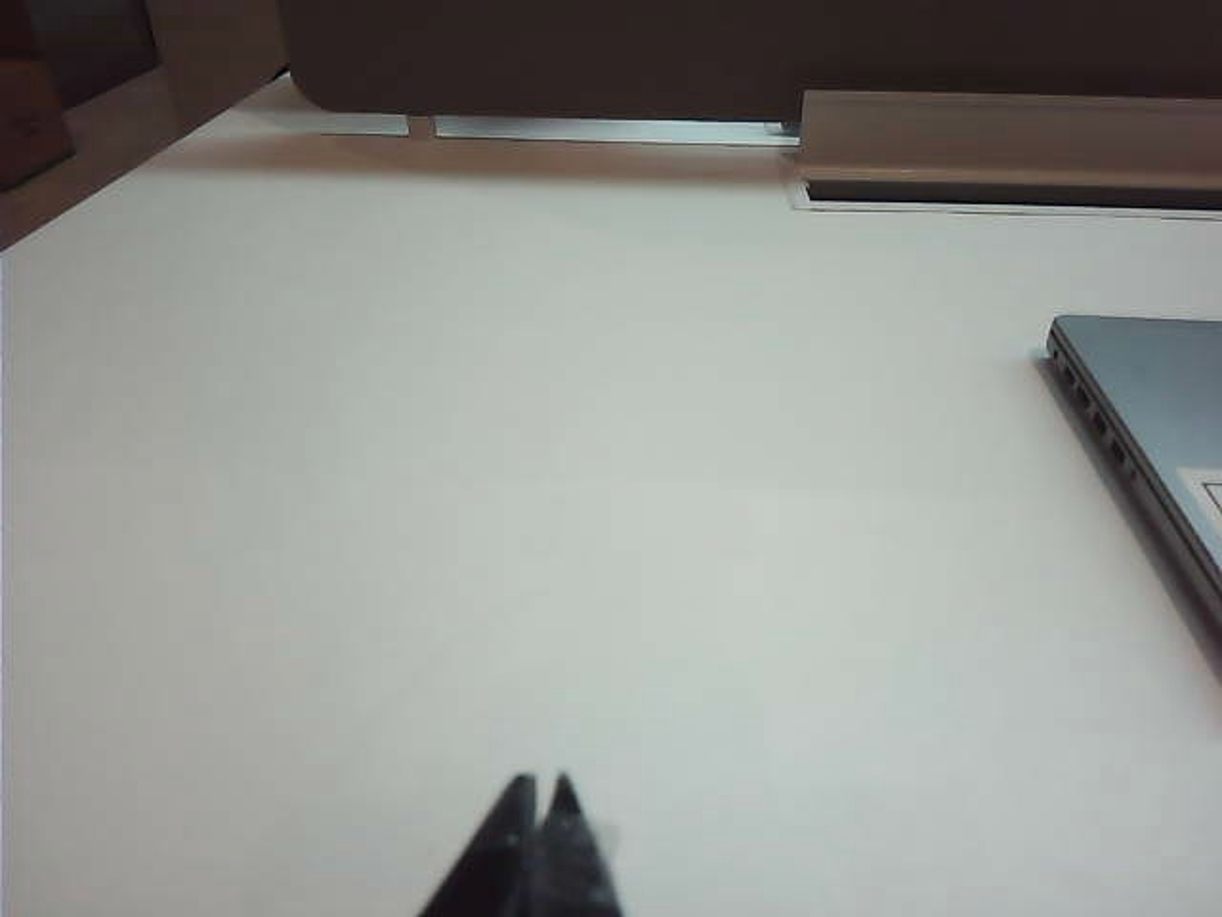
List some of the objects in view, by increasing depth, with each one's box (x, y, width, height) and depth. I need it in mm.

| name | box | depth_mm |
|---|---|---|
| gray laptop | [1048, 315, 174, 310] | 378 |
| dark brown panel | [281, 0, 941, 120] | 703 |

